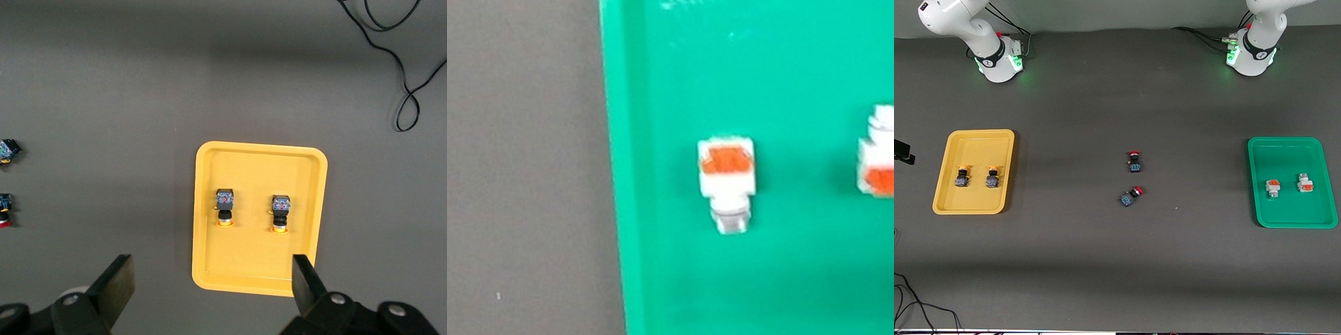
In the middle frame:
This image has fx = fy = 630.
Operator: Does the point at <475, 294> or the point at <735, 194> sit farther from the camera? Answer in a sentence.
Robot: Of the point at <475, 294> and the point at <735, 194>, the one sitting further away is the point at <475, 294>.
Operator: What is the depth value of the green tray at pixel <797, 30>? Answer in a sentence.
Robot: The depth of the green tray at pixel <797, 30> is 43.5 cm.
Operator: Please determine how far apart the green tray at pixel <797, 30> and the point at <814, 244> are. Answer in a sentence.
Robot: In the real scene, the green tray at pixel <797, 30> and the point at <814, 244> are separated by 15.7 cm, point to point.
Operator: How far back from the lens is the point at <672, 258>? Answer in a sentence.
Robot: In camera coordinates, the point at <672, 258> has a depth of 48.1 cm.
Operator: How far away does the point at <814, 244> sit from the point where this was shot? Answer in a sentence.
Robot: The picture puts the point at <814, 244> at a depth of 46.7 cm.
